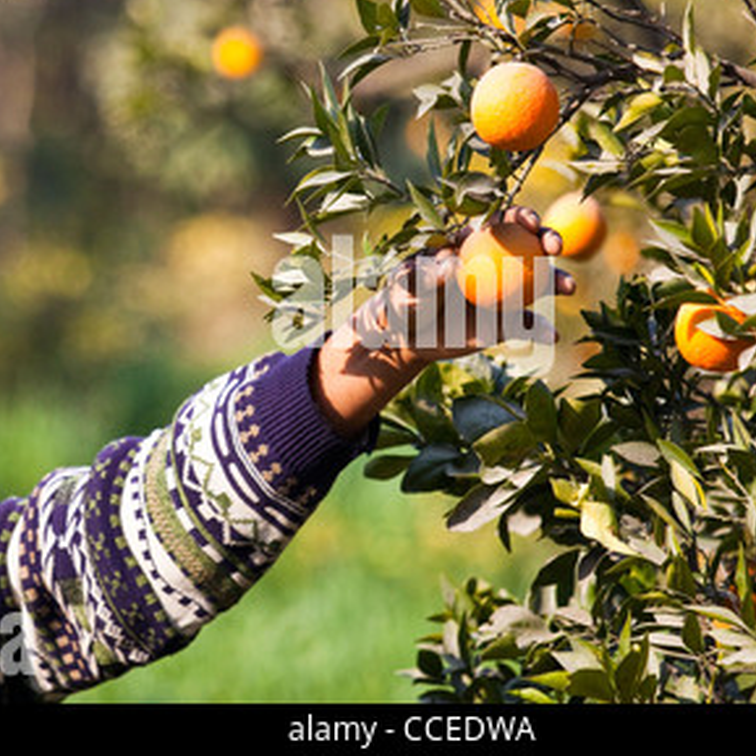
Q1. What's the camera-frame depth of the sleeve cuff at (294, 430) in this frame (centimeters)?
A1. The sleeve cuff at (294, 430) sits about 172.5 cm away.

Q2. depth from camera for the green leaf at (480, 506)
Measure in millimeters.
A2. Roughly 1628 mm.

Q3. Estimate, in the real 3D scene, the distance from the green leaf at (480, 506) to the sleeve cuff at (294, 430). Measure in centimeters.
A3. 18.2 cm or so.

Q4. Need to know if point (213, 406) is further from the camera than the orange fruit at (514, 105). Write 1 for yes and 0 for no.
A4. 1

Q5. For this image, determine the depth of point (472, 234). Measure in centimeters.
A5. The depth is 152.0 cm.

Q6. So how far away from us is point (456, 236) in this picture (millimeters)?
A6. I'd estimate 1537 mm.

